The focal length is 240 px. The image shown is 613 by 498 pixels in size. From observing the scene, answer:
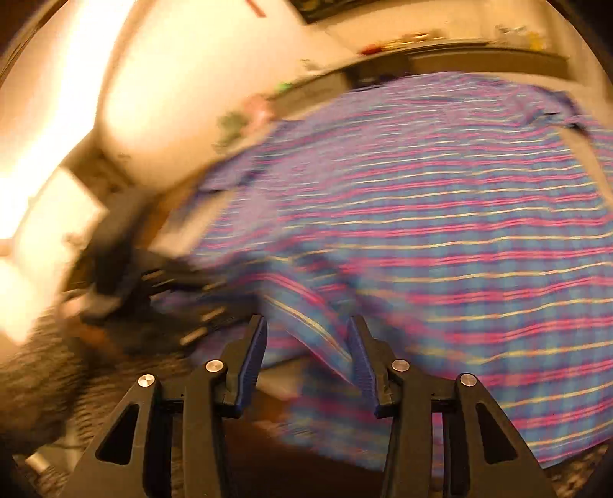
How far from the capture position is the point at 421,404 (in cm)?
5.6

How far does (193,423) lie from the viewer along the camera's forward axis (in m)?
0.05

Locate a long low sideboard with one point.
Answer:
(441, 54)

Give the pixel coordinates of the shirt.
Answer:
(441,211)

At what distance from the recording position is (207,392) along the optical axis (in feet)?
0.21

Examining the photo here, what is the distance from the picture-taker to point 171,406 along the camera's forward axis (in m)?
0.06

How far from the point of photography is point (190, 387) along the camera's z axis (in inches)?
2.51

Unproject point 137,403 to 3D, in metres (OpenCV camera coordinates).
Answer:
(-0.056, 0.049, 0.051)

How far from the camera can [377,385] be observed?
0.07 metres

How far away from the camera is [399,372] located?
0.240 feet

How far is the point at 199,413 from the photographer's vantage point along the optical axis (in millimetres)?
53
